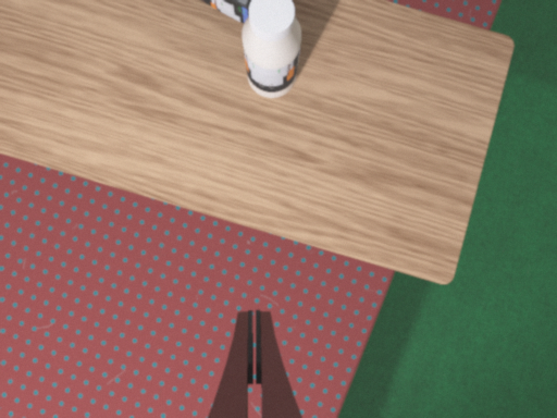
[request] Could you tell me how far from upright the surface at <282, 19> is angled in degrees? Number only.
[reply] 90
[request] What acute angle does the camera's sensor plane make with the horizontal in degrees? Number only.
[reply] 6
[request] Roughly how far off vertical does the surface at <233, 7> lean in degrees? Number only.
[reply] 1
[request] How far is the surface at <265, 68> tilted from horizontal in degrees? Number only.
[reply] 89
